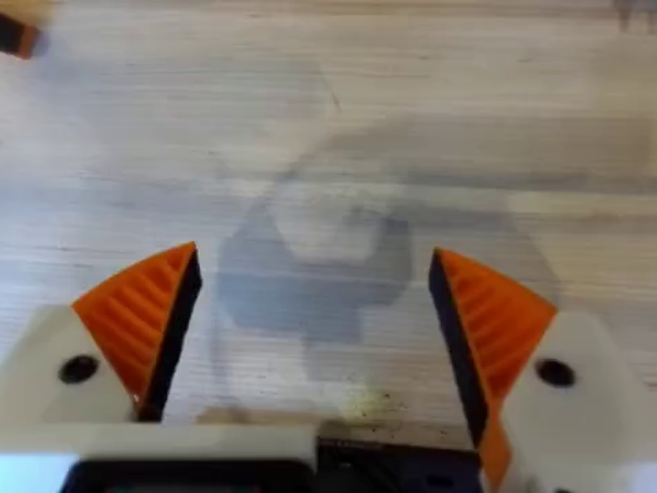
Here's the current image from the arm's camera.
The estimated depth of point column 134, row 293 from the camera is 17.3 centimetres.
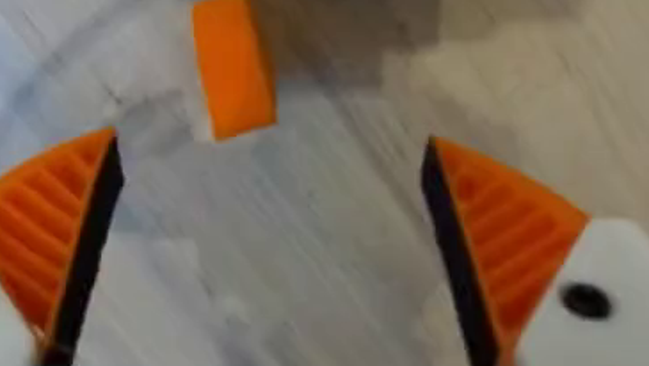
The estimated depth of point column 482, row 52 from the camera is 28.2 centimetres.
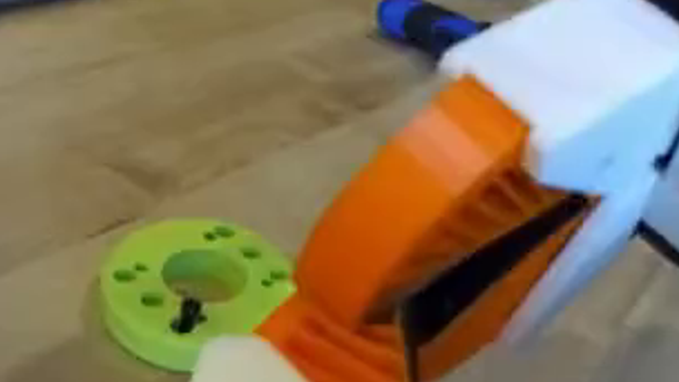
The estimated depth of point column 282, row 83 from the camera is 58.7 centimetres.
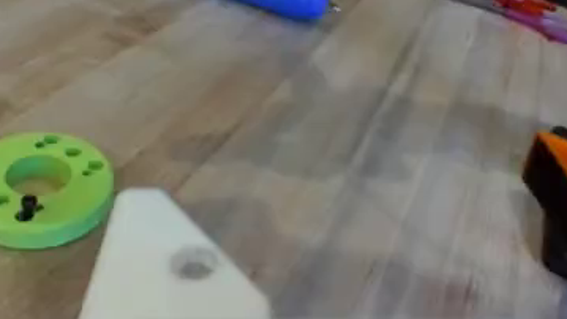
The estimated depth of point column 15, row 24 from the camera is 50.8 centimetres.
